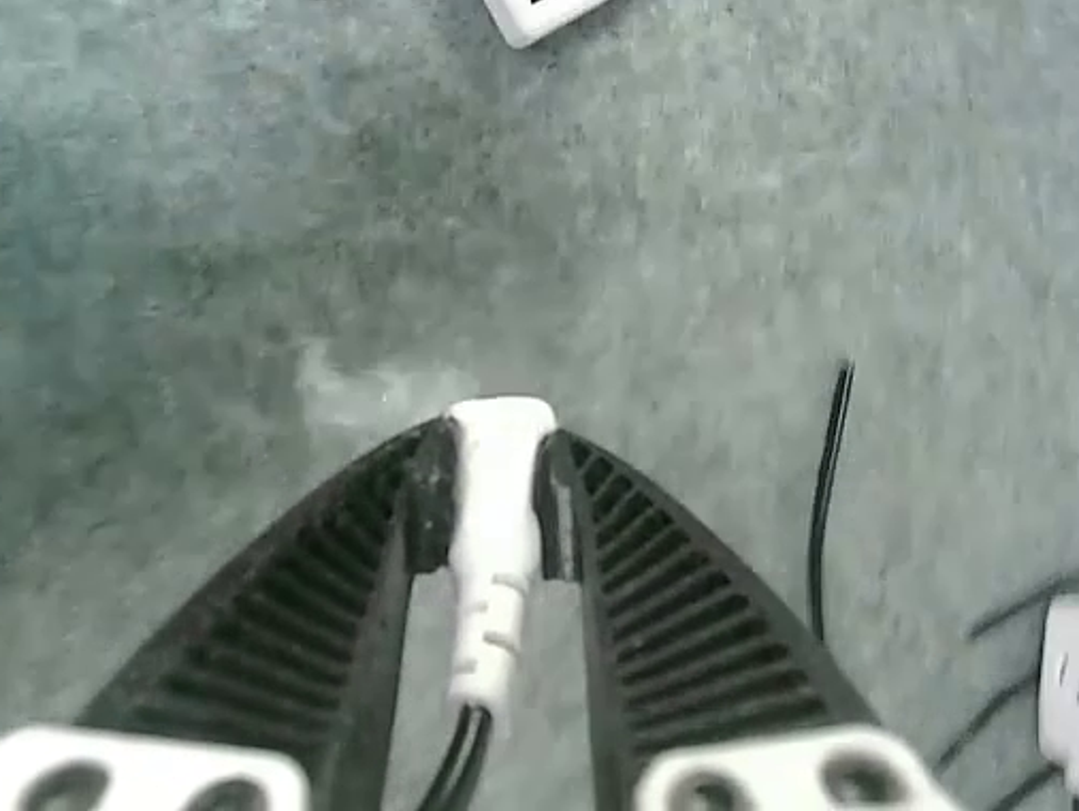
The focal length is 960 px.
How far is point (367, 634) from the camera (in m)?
0.093
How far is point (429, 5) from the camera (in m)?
0.283
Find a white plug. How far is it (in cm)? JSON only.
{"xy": [493, 553], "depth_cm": 12.2}
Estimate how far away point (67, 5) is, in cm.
25.6
